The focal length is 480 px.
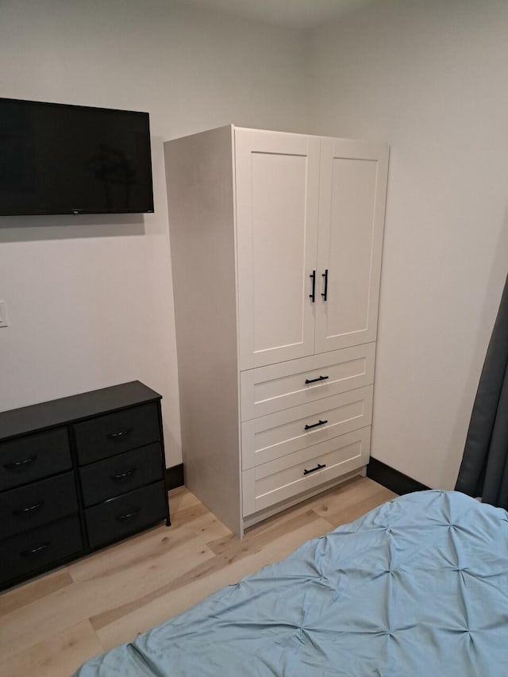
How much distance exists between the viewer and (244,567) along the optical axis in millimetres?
2260

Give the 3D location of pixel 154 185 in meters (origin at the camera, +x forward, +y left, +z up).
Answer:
(2.49, 0.51, 0.79)

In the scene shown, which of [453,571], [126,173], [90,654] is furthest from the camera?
[126,173]

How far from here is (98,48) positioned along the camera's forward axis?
2.20 meters

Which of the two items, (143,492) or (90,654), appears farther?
(143,492)

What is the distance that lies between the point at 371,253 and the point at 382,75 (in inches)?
35.7

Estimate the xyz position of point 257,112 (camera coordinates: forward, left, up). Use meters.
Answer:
(2.77, -0.02, 1.30)

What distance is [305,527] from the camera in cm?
253

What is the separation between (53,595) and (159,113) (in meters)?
2.33

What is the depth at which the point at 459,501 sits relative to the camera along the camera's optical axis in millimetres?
1676

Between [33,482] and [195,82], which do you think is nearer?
[33,482]

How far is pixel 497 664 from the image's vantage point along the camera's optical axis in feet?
3.59

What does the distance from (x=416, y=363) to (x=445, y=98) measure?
130 cm

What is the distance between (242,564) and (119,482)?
707mm

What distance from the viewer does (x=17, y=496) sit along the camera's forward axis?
204 centimetres

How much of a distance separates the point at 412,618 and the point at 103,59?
2499 millimetres

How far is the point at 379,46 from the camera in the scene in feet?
8.05

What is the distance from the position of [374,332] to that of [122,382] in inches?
56.4

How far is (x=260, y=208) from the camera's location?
6.95ft

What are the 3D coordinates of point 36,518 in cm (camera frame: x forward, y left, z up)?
(210, 95, -79)

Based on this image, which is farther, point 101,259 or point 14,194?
point 101,259

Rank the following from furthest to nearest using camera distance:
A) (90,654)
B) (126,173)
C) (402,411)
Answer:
1. (402,411)
2. (126,173)
3. (90,654)

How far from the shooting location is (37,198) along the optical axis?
6.74 ft
